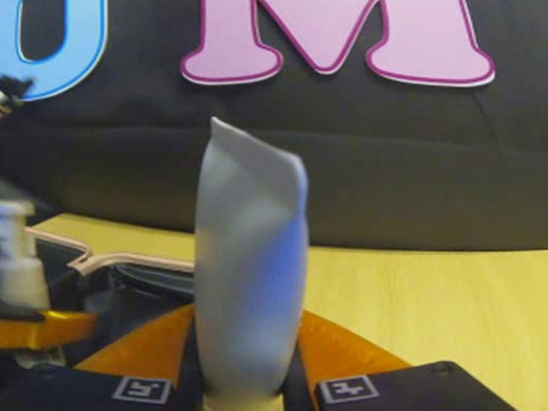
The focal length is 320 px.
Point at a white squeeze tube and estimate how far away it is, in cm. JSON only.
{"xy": [250, 272], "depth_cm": 7.4}
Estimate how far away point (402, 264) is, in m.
0.429
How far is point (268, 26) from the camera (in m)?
0.319
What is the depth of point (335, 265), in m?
0.447
